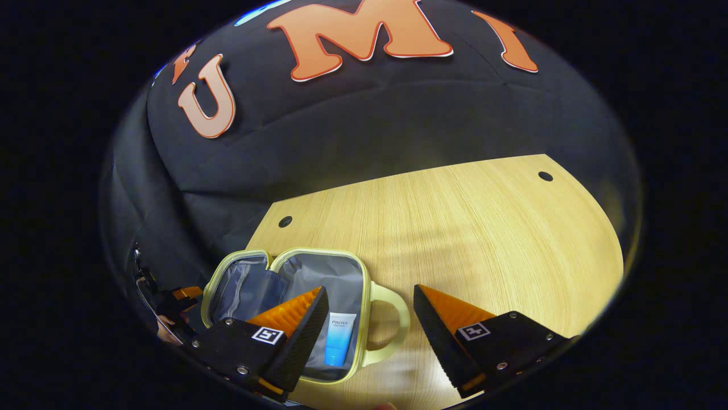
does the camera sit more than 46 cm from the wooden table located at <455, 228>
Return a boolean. false
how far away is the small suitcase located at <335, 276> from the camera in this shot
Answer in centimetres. 34.7 cm
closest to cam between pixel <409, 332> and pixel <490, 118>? pixel <409, 332>
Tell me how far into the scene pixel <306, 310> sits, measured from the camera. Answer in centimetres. 10.3 cm
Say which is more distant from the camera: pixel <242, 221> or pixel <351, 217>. pixel <242, 221>
